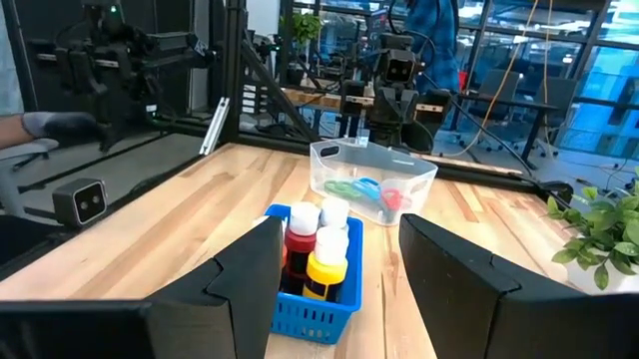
Q: Left of the end effector or right of it, where's the white cap @ (305, 212)?
A: From the hand's current position, the white cap @ (305, 212) is to the left.
Q: What would it take, sideways and vertically, for the arm to point at the bottle @ (326, 265)?
A: Aiming the tool tip at the bottle @ (326, 265) without moving forward requires 0.3cm to the left and 10.5cm down.
Q: Robot, how far forward along the gripper's axis is the white cap @ (305, 212) from your fingertips?
A: The axial distance from the jaws to the white cap @ (305, 212) is 17.3cm.
Q: Looking at this photo, what's the depth of the bottle @ (326, 265)?
A: The bottle @ (326, 265) sits 26.5cm from the camera.
